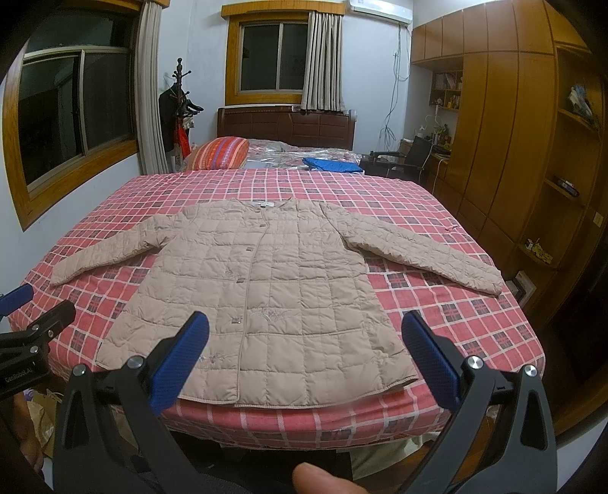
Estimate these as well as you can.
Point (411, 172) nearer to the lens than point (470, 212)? No.
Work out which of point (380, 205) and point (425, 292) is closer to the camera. Point (425, 292).
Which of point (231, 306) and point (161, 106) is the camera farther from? Point (161, 106).
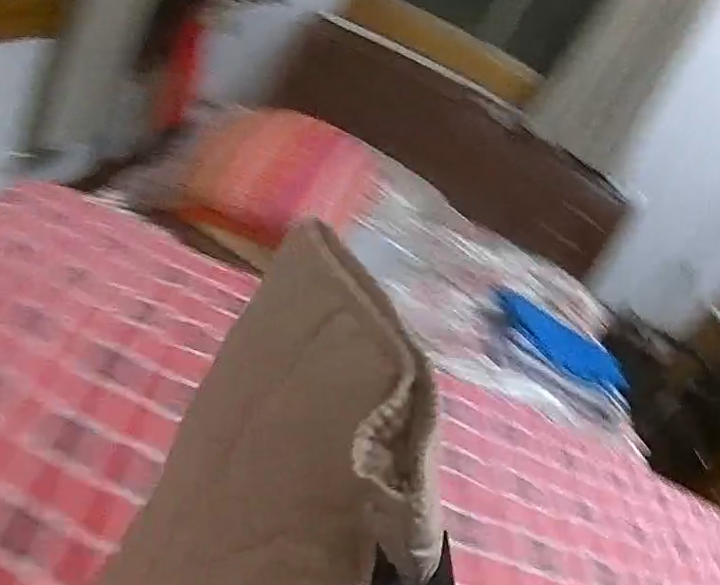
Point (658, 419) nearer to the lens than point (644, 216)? Yes.
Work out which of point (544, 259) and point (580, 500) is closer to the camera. Point (580, 500).
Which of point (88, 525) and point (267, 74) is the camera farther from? Point (267, 74).
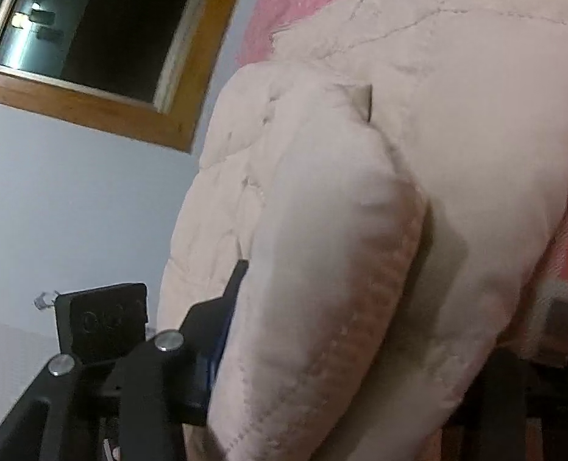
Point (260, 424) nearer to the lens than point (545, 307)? Yes.
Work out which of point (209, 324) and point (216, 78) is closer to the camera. Point (209, 324).
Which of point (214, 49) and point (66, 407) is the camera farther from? Point (214, 49).
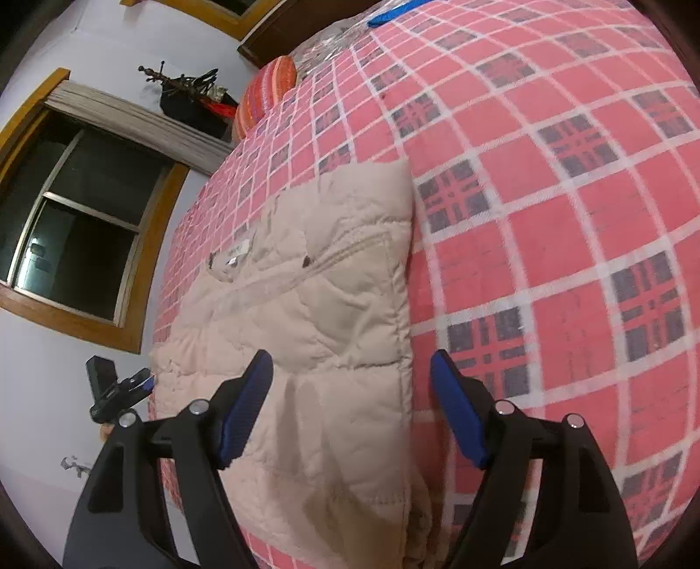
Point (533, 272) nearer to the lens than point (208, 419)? No.
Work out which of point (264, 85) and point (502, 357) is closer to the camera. Point (502, 357).
